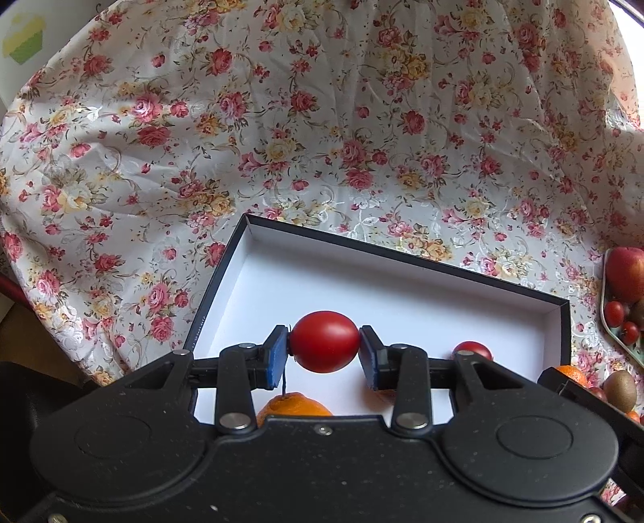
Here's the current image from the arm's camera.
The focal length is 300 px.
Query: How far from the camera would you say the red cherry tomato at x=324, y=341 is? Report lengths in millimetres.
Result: 124 mm.
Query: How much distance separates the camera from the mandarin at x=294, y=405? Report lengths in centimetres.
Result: 16.4 cm.
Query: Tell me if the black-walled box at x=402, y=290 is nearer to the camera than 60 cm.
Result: Yes.
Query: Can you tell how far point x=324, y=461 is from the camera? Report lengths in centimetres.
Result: 4.9 cm.
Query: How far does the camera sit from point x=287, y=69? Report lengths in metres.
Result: 0.241 m.
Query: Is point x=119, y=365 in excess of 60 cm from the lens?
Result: No.
